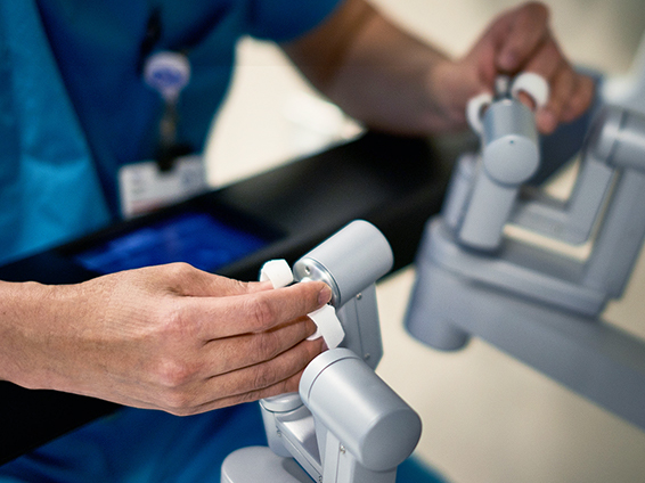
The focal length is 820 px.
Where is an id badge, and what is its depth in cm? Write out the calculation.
Position in the image: (160, 185)
Edge pixels: (120, 196), (204, 171)
Size in pixels = √((204 - 120)² + (196 - 171)²) = 88 px
True size ≈ 8.5 cm
Depth = focal length × true size / size in pixels = 820 × 8.5 / 88 = 79.2 cm
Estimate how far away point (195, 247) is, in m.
0.619
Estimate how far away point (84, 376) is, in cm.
45.2
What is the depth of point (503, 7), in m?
0.687
